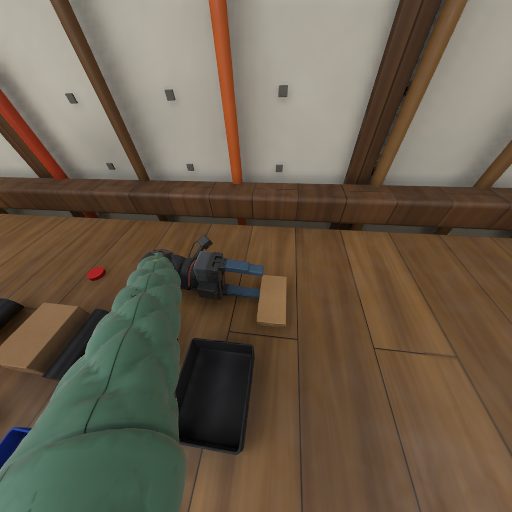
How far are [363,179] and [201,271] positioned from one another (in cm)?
59.3

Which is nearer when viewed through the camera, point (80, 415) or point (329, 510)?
point (80, 415)

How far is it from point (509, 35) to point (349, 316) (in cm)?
67.6

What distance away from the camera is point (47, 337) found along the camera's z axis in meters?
0.329

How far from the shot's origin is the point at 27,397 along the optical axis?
320mm

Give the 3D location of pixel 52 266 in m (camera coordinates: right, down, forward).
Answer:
(-0.575, 0.030, 0.530)

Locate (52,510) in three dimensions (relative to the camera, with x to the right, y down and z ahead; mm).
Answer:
(-76, 95, 70)

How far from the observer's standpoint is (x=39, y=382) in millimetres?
335

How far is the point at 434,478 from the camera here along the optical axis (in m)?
0.243

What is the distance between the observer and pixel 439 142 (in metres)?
0.538

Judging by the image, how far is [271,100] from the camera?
1.698 feet

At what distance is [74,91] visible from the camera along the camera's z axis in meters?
0.560

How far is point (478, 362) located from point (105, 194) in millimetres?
1038

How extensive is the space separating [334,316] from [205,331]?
27.2 centimetres

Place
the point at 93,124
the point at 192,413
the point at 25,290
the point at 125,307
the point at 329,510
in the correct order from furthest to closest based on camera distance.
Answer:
the point at 93,124 > the point at 25,290 > the point at 192,413 > the point at 329,510 > the point at 125,307

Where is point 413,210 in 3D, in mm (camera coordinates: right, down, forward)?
(456, -132, 543)

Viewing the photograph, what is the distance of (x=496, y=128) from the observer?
1.643 feet

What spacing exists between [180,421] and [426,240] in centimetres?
72.8

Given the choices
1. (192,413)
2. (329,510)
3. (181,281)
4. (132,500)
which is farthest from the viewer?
(181,281)

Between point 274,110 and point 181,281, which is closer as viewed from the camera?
point 181,281

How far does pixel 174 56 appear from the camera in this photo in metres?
0.479

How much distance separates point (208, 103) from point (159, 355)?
64.9 centimetres

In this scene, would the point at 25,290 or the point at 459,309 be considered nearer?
the point at 459,309
